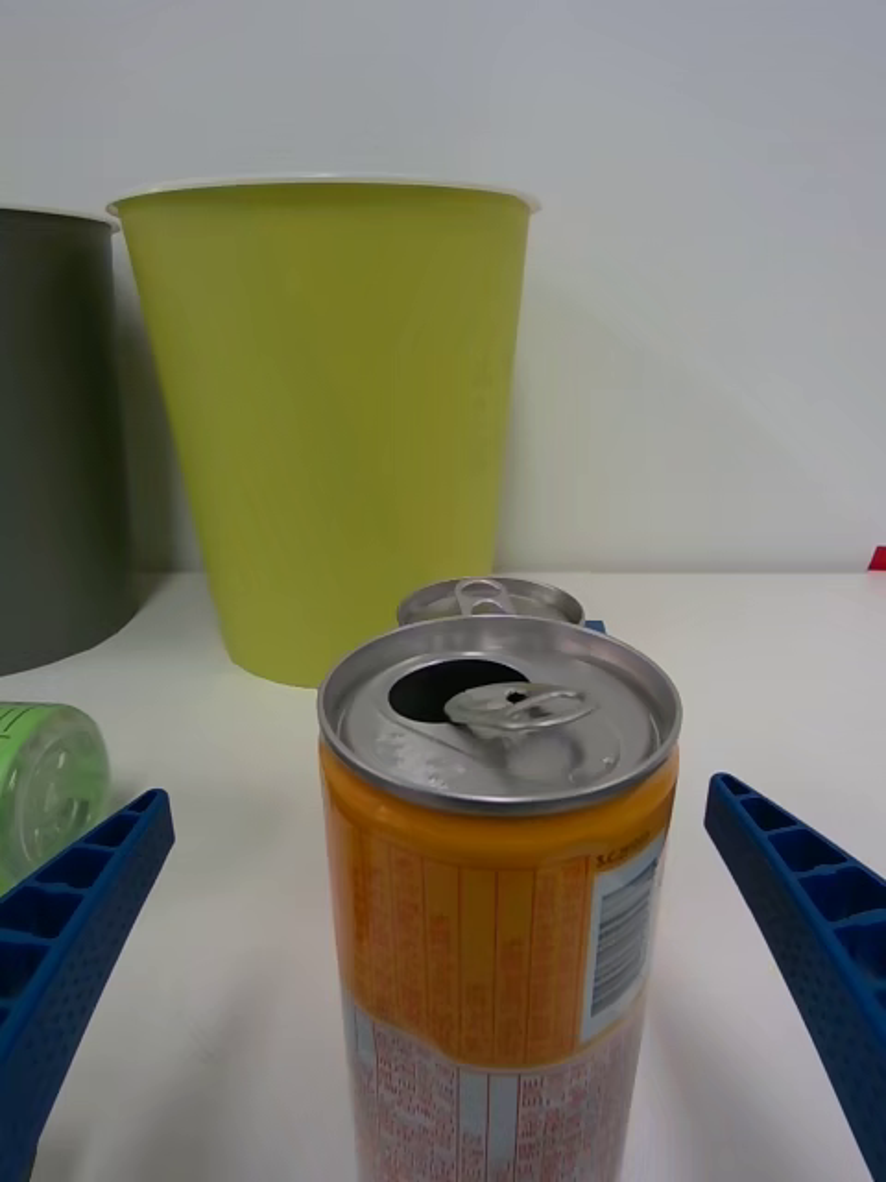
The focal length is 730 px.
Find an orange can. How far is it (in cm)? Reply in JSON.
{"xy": [493, 889], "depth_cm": 8.6}
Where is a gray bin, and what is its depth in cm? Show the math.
Pixel: (54, 433)
Edges: (68, 217), (68, 656)
Span in pixels = 656 − 217 = 439 px
Actual span ≈ 22.9 cm
Depth = focal length × actual span / span in pixels = 730 × 22.9 / 439 = 38.1 cm
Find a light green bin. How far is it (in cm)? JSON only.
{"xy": [331, 414], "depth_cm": 31.2}
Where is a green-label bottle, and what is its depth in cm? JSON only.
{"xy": [39, 778], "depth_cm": 22.7}
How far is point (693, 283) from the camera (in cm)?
45.2
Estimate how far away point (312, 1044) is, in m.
0.20
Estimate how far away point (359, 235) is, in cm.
27.7
